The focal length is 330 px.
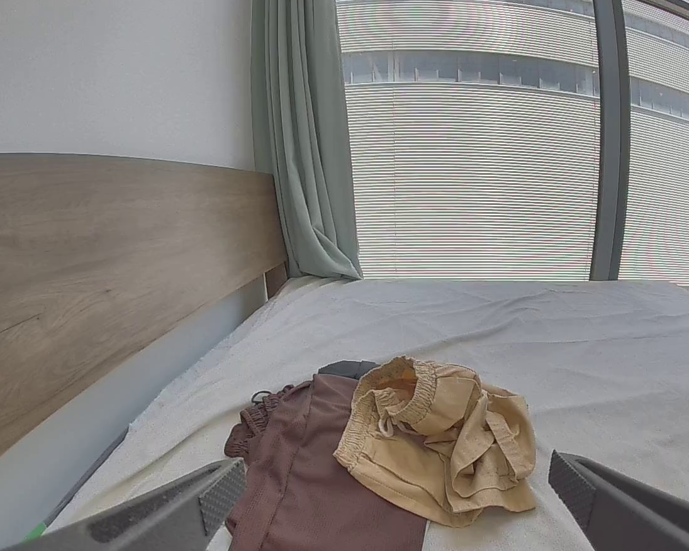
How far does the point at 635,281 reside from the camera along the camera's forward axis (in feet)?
4.114

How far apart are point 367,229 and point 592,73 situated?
1.427 m

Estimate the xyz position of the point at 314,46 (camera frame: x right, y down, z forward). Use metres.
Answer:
(-0.149, -0.954, 1.223)

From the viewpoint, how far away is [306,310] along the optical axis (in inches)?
42.33

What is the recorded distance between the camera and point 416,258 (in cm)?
151.2

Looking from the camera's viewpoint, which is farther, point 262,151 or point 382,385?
point 262,151

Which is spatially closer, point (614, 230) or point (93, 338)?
point (93, 338)

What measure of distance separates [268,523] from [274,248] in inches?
46.17

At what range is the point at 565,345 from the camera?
0.710 metres

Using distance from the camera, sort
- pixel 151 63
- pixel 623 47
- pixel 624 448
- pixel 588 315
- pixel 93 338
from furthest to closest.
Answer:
pixel 623 47 → pixel 588 315 → pixel 151 63 → pixel 93 338 → pixel 624 448

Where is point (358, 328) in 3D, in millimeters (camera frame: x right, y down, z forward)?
(38, 149, 922)

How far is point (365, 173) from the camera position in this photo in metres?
1.454

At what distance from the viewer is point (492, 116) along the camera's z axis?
1340mm

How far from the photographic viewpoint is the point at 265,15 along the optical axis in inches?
47.73

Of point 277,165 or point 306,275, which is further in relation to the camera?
point 306,275

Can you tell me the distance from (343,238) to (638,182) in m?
1.497

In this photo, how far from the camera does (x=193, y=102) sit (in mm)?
914

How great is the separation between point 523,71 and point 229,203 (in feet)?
4.715

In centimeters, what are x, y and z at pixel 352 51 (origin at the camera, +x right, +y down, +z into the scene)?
(0.9, -103.2, 135.3)

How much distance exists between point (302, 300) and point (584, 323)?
3.108 ft

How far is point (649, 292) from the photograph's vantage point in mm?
1075

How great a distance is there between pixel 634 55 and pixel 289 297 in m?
2.040

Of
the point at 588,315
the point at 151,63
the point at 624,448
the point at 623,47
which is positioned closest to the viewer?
the point at 624,448
